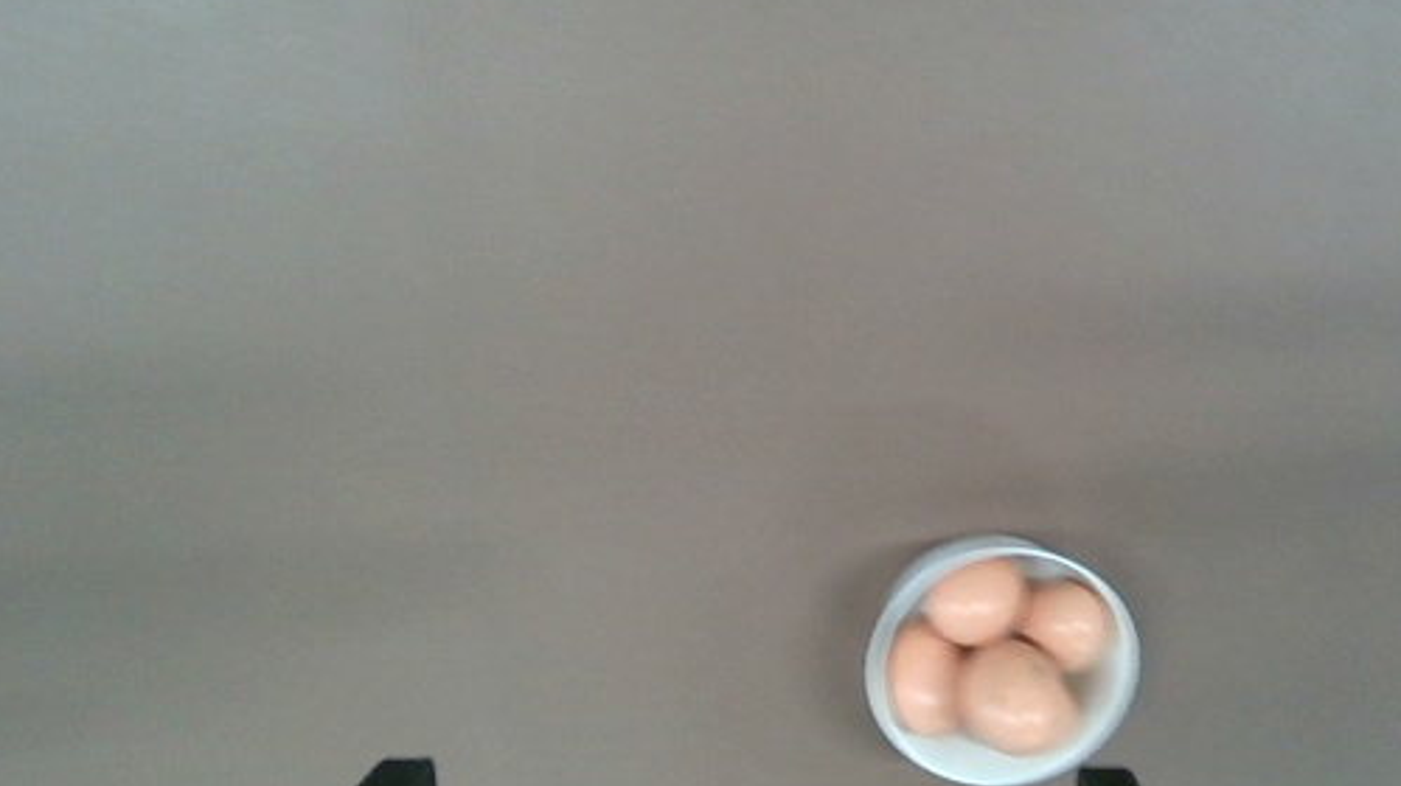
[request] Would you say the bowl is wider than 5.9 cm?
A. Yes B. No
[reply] A.
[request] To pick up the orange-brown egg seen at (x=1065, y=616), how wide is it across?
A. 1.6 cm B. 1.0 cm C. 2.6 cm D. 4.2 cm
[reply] D.
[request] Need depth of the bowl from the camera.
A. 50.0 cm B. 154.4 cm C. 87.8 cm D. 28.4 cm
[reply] A.
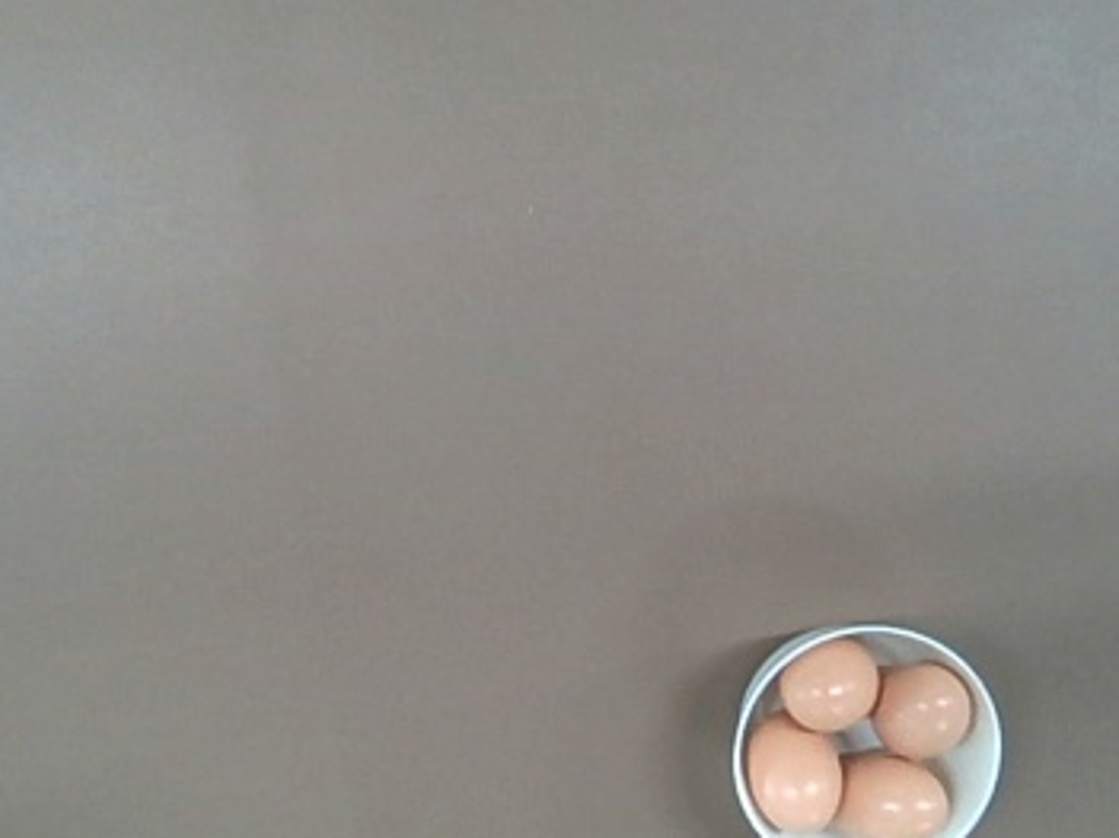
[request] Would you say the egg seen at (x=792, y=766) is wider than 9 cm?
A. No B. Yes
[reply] A.
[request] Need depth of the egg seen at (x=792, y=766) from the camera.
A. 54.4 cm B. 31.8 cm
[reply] A.
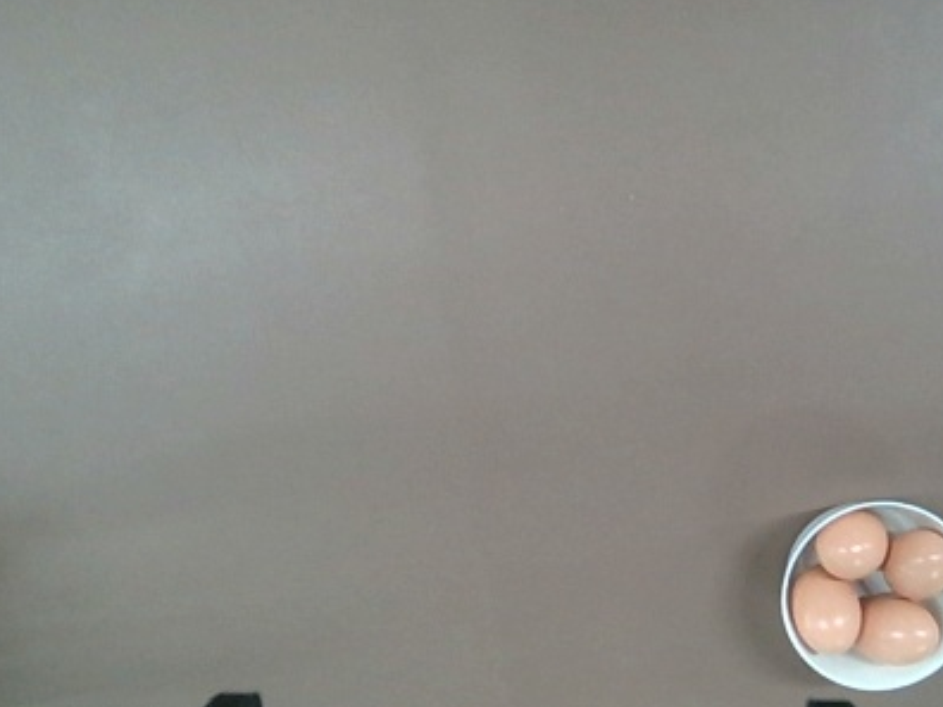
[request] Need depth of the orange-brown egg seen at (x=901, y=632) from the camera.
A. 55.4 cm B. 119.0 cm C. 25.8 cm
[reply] A.
